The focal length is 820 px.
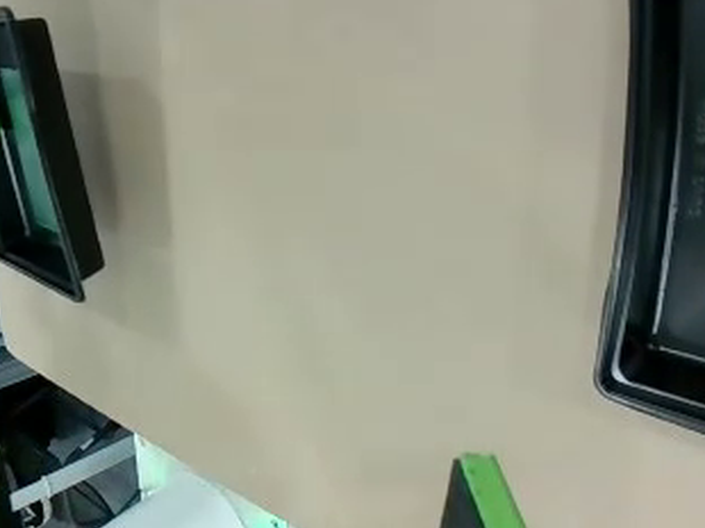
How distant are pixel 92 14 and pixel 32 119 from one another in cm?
9.4

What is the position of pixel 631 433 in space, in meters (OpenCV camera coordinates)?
(0.124, 0.073, 0.338)

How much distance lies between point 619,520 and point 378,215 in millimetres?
187

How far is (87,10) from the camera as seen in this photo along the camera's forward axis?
50.8 centimetres

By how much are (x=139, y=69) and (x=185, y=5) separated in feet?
0.204

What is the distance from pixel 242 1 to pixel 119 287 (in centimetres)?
24.9

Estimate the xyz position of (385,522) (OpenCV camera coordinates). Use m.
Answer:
(0.022, 0.148, 0.454)

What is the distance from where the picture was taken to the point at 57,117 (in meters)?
0.475

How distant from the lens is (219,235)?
482 millimetres

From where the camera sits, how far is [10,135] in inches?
21.49

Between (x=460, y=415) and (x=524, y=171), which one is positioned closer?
(x=524, y=171)

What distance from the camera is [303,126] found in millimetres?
414

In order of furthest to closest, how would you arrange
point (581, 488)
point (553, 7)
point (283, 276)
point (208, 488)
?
point (208, 488) → point (283, 276) → point (581, 488) → point (553, 7)

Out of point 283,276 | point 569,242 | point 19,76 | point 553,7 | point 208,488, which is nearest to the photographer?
point 553,7

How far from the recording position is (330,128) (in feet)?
1.324

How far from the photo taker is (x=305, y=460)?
1.591 feet

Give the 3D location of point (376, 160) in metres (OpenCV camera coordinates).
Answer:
(0.012, -0.050, 0.392)

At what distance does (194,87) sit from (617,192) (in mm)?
256

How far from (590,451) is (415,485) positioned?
0.367ft

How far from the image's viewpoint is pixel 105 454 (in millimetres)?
2066

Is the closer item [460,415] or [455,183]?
[455,183]

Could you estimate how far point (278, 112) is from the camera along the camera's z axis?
16.62 inches

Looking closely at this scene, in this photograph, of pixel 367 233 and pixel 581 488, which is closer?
pixel 581 488
